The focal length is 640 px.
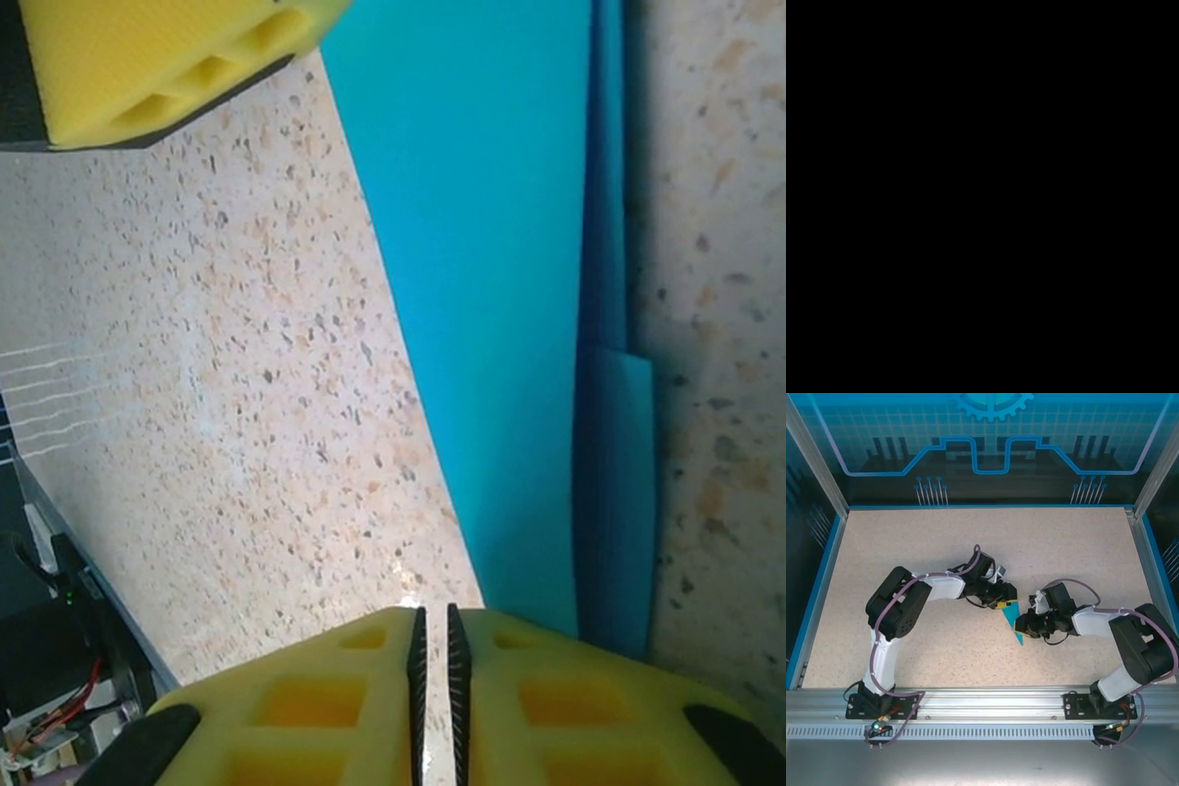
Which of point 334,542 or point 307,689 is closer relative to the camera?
point 307,689

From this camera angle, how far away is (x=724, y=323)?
0.063 m

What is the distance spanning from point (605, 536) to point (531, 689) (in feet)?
0.070

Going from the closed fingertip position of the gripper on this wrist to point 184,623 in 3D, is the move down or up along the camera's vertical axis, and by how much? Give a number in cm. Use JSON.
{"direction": "down", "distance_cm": 6.4}

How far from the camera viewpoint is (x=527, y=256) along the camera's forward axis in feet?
0.252

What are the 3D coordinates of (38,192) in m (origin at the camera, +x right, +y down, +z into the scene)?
(-0.153, -0.087, 0.284)

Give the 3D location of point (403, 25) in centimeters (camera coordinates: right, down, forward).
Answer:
(0.1, -4.7, 8.3)

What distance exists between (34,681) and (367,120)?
443mm

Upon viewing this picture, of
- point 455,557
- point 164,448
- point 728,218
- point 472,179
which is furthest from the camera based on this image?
point 164,448

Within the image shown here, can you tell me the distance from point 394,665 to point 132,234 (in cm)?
17.0

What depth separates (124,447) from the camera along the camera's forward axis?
0.280m

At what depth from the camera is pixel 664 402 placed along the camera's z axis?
0.070 meters

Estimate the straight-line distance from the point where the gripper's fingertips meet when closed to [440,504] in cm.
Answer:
2.3

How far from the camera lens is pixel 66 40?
0.086 meters

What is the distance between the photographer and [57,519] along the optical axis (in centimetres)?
53.4

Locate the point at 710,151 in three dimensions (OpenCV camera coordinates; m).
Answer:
(0.030, -0.023, 0.060)

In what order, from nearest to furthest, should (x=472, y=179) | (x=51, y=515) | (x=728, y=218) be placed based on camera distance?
(x=728, y=218), (x=472, y=179), (x=51, y=515)

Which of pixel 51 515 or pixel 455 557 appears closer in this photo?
pixel 455 557

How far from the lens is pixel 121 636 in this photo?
0.398 metres

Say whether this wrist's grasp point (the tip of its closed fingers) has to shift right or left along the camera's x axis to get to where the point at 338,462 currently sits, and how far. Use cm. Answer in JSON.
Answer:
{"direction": "left", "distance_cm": 1.8}

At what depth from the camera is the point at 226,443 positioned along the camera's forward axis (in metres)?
0.182

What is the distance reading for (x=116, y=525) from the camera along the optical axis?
0.339m

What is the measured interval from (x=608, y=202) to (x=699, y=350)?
0.019 meters

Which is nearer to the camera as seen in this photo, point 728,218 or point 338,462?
point 728,218

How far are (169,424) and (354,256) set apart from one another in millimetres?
134

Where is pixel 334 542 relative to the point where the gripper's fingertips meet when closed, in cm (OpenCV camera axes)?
(-1.9, -0.2, 5.2)

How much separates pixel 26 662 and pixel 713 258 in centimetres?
47.2
